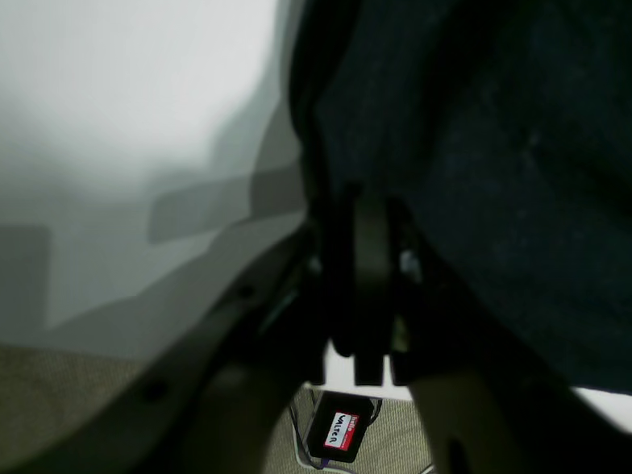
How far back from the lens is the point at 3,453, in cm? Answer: 79.6
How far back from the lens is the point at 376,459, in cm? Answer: 100.8
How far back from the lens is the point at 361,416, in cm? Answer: 86.0
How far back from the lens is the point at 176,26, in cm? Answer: 11.9
